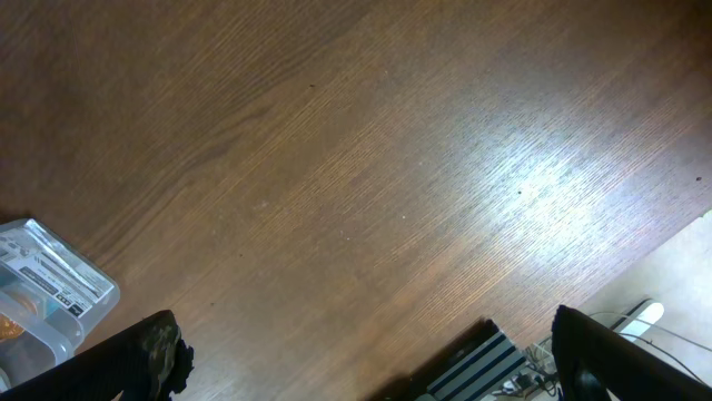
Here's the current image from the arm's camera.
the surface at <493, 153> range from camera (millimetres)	348
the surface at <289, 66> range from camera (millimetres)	314
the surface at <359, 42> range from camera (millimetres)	313
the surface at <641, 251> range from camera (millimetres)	387
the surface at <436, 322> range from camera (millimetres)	393
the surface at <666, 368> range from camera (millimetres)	64
